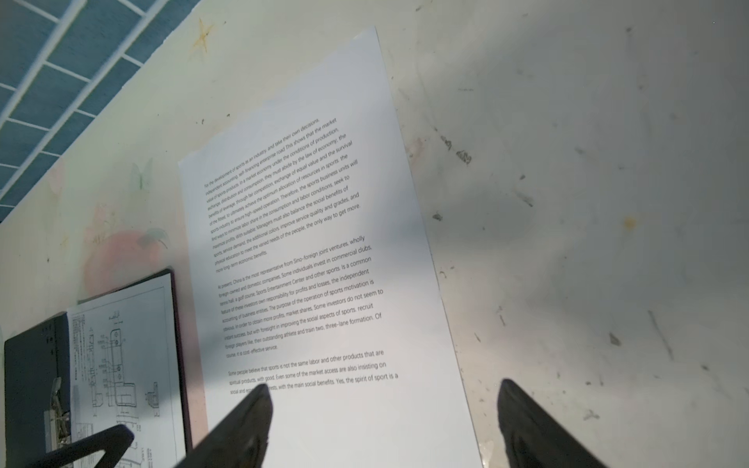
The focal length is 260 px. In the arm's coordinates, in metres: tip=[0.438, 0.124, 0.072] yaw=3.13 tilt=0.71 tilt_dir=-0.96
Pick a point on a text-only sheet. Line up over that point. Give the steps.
Text-only sheet: pixel (316, 263)
Going straight down, the gripper lands at: (422, 351)
Gap right in the picture ≈ -0.071 m
Gap up in the picture ≈ 0.045 m
Picture right, in the arm's axes = (cos(yaw), sin(yaw)) = (cos(3.13), sin(3.13)) = (-1.000, 0.012)
Picture up, in the arm's axes = (-sin(yaw), cos(yaw)) = (-0.012, -1.000)
Move = gap right × picture right + gap up × picture up = -0.071 × (-1.000, 0.012) + 0.045 × (-0.012, -1.000) = (0.070, -0.046) m
Goal = tip + move = (0.438, 0.124) + (0.070, -0.046) = (0.508, 0.078) m
Distance to move = √(0.070² + (-0.046)²) = 0.084 m
Lined up already (within 0.02 m)? 0.084 ≥ 0.02, so no
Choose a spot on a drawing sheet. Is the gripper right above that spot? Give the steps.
Drawing sheet: pixel (121, 344)
Going straight down, the gripper lands at: (422, 351)
Gap right in the picture ≈ -0.315 m
Gap up in the picture ≈ -0.028 m, ignoring height (the point only appears above the landing spot because of the viewpoint)
Picture right, in the arm's axes = (cos(yaw), sin(yaw)) = (cos(3.13), sin(3.13)) = (-1.000, 0.012)
Picture up, in the arm's axes = (-sin(yaw), cos(yaw)) = (-0.012, -1.000)
Move = gap right × picture right + gap up × picture up = -0.315 × (-1.000, 0.012) + (-0.028) × (-0.012, -1.000) = (0.315, 0.024) m
Goal = tip + move = (0.438, 0.124) + (0.315, 0.024) = (0.753, 0.148) m
Distance to move = √(0.315² + 0.024²) = 0.316 m
Lined up (within 0.02 m)? 0.316 ≥ 0.02, so no
